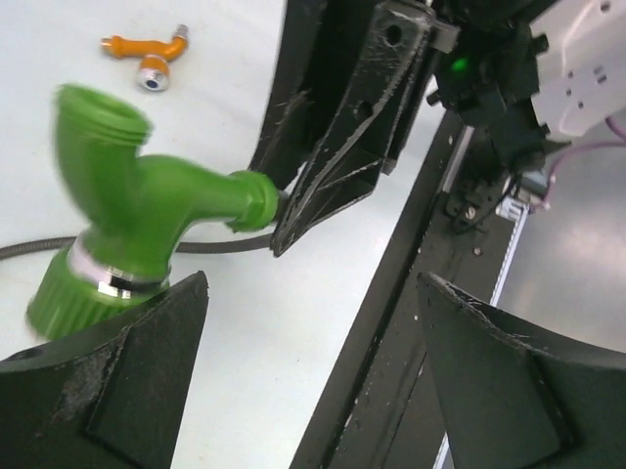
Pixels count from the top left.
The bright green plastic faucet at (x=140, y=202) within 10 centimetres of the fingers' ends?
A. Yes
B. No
A. Yes
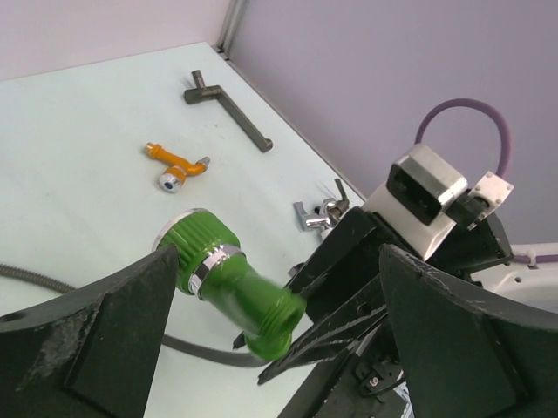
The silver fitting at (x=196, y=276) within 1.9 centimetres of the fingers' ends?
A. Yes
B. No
B. No
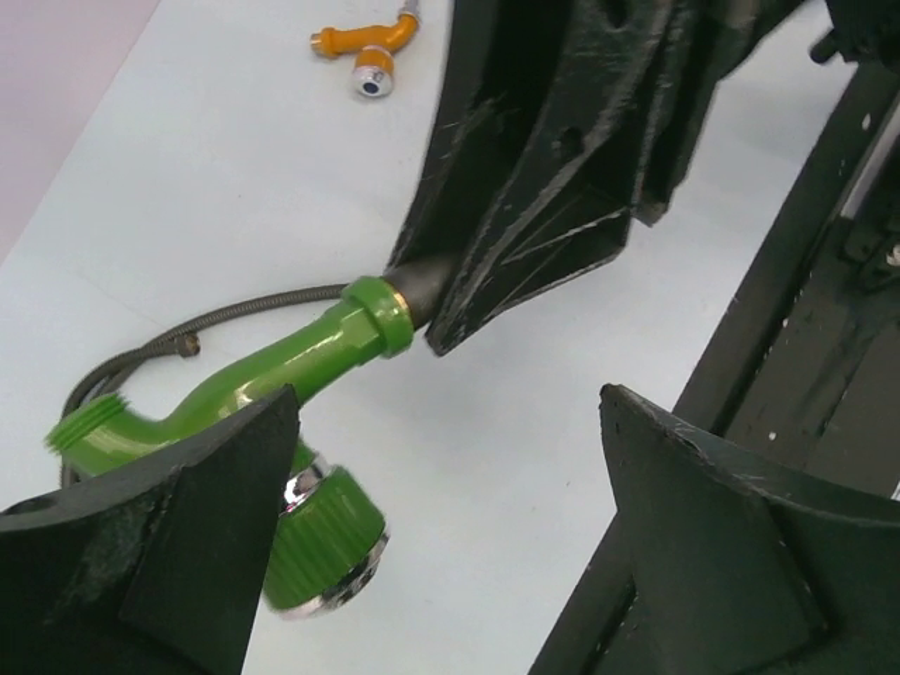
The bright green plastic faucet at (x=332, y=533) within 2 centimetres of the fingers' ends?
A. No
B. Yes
A. No
